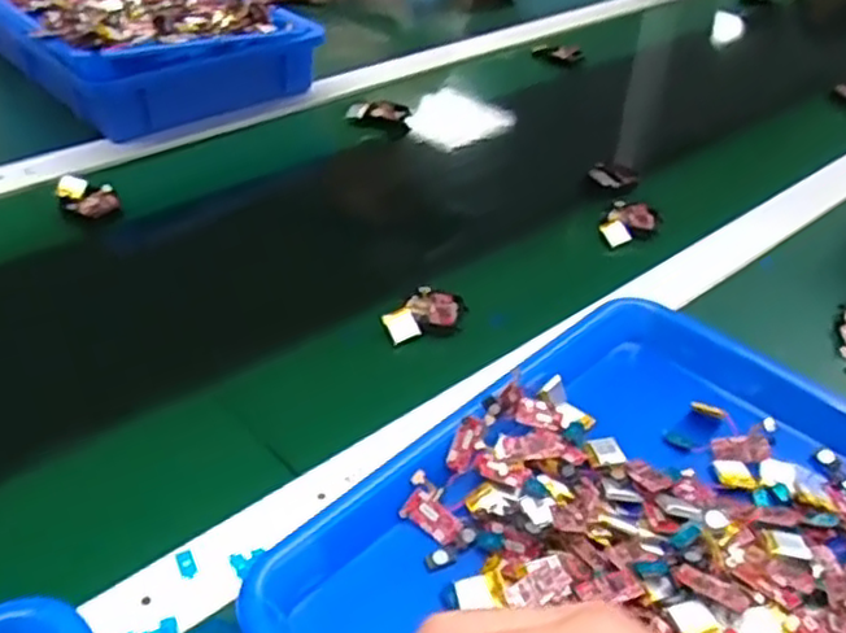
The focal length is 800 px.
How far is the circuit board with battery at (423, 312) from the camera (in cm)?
55.3
